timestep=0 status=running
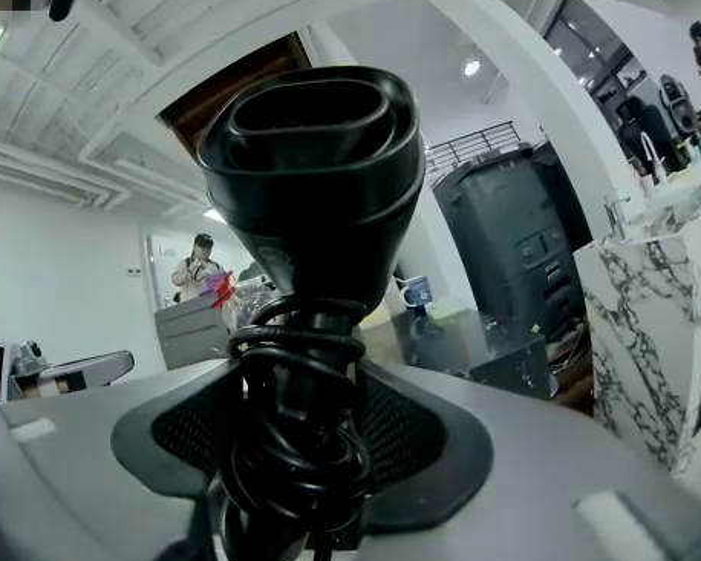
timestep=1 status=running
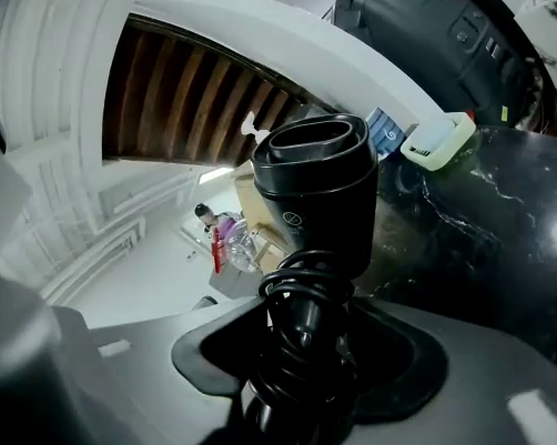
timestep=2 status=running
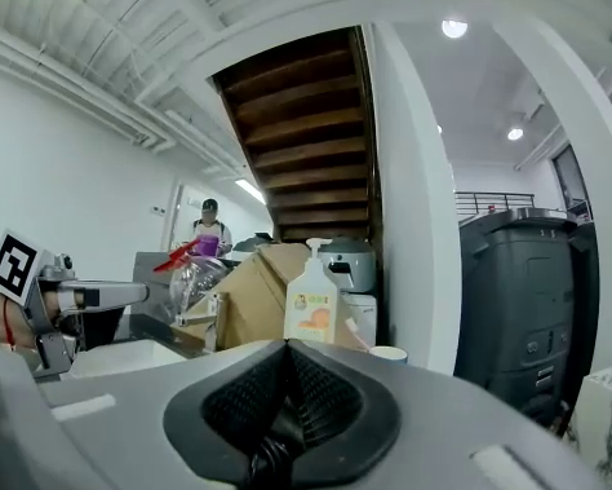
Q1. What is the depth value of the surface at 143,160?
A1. Maybe 1.88 m.

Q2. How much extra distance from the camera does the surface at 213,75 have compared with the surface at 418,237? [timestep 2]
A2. Close to 0.54 m.

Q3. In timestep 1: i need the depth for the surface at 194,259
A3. Its depth is about 2.55 m.

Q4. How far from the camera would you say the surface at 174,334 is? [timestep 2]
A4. Approximately 0.55 m.

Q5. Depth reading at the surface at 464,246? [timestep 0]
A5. 1.17 m.

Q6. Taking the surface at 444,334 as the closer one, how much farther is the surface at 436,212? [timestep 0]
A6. Approximately 0.53 m.

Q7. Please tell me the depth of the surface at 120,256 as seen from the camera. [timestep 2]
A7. Roughly 1.71 m.

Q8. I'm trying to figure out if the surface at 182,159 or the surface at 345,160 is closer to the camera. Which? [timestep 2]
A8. The surface at 345,160 is the nearer one.

